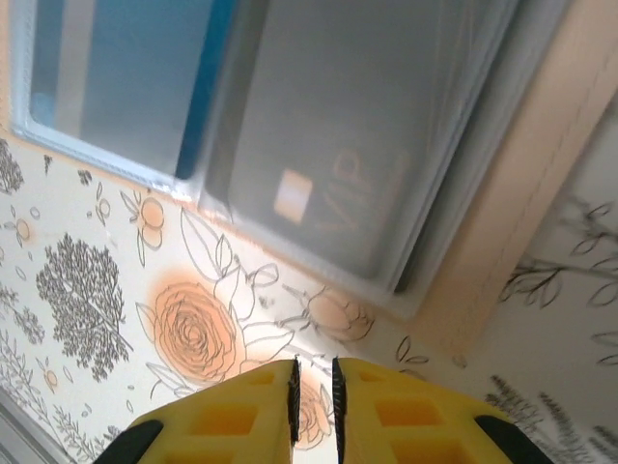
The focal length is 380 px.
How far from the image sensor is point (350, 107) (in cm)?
8.8

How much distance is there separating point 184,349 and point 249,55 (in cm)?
10.0

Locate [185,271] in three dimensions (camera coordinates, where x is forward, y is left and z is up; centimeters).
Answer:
(12.7, 4.2, -1.3)

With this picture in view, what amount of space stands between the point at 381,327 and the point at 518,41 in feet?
0.238

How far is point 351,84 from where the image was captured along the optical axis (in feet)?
0.282

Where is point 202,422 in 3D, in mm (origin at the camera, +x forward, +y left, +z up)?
(67, 19, -34)

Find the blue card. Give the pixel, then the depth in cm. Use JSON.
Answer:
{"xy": [117, 68], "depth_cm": 10.5}

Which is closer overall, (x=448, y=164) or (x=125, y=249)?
(x=448, y=164)

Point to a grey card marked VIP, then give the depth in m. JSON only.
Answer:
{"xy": [328, 164], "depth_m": 0.095}

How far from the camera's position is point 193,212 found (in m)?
0.120

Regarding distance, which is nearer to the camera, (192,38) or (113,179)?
(192,38)

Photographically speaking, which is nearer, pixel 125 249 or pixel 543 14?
pixel 543 14

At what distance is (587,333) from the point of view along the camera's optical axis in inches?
3.16

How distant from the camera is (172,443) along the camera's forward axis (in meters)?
0.057

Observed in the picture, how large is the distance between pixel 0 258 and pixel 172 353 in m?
0.109

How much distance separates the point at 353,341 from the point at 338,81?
0.068 meters

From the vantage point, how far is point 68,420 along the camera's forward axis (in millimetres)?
181

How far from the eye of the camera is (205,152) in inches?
4.14

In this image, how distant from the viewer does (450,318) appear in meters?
0.092
